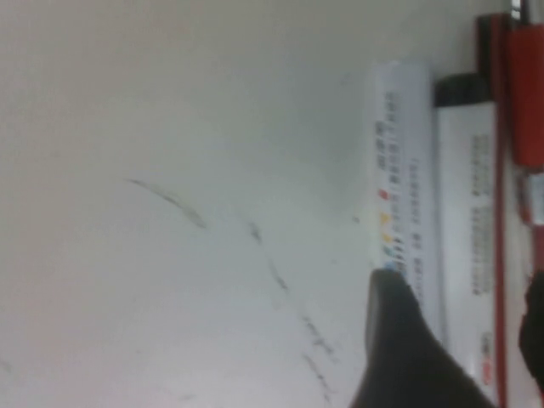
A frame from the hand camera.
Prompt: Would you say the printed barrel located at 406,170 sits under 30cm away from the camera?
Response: yes

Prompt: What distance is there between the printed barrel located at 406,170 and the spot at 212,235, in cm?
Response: 6.4

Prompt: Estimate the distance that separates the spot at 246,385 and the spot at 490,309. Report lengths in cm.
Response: 8.4

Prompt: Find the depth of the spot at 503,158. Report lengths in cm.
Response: 15.9

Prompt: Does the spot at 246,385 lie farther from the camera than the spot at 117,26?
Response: yes

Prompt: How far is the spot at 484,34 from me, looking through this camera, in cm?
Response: 15.6

